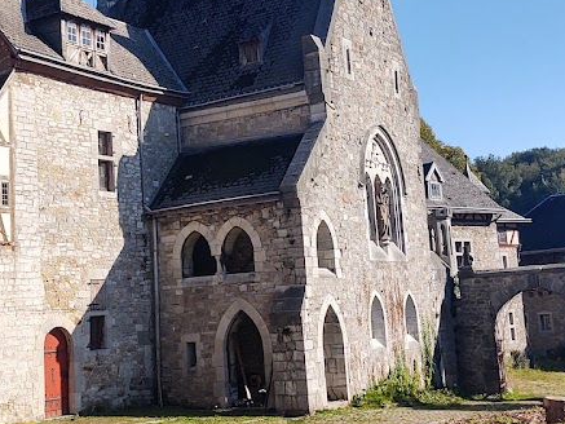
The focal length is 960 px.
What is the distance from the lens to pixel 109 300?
923 inches

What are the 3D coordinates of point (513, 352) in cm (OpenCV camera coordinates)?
(1037, 624, 4435)

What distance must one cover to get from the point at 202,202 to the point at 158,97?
12.1 feet

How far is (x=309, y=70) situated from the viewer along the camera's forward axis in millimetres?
24787

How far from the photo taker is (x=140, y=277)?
80.4 feet

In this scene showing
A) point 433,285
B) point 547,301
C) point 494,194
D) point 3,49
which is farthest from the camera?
point 494,194

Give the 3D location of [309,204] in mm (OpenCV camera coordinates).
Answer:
(644, -189, 23292)

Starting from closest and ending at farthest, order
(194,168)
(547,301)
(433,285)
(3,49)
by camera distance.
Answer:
(3,49), (194,168), (433,285), (547,301)

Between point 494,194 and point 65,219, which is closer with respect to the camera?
point 65,219

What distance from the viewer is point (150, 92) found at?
2547cm

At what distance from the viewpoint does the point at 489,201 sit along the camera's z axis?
43770mm

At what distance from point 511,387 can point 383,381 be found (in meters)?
9.51

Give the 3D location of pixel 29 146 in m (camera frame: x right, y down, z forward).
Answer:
(-5.74, -1.48, 21.29)

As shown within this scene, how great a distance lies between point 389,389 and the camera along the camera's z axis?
2596 cm

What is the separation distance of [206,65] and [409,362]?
1052 centimetres

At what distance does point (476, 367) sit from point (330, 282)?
989 cm

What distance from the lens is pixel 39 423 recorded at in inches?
803

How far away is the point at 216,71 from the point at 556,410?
1679cm

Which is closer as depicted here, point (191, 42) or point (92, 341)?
point (92, 341)

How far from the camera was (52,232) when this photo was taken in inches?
862

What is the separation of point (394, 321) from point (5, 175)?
12.5 m

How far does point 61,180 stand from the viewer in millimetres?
22263

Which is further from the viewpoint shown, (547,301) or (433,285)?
(547,301)
